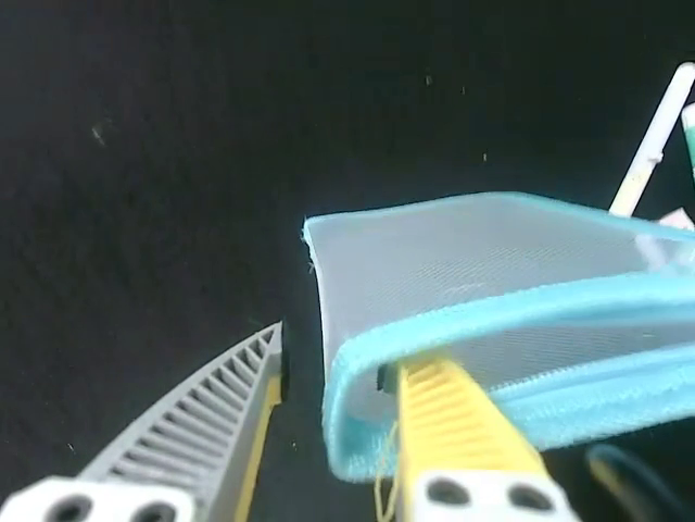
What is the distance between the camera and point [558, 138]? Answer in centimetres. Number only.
31.6
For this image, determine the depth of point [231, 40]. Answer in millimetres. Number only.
346
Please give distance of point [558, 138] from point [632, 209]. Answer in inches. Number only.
2.4
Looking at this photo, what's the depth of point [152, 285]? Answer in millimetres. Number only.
330
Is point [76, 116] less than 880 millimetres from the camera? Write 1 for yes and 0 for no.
1
